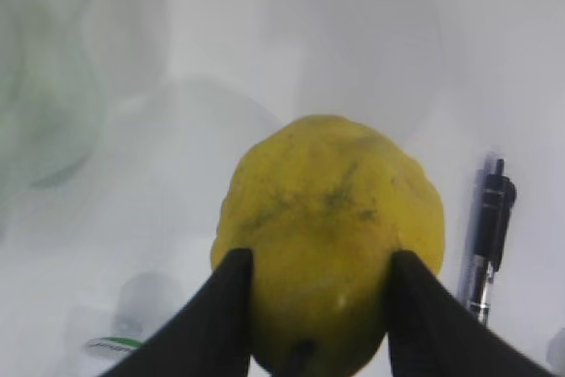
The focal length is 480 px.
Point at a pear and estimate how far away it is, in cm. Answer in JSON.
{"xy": [326, 224], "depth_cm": 10.9}
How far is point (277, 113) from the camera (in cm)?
24.9
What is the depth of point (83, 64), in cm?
24.4
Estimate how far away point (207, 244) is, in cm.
24.5
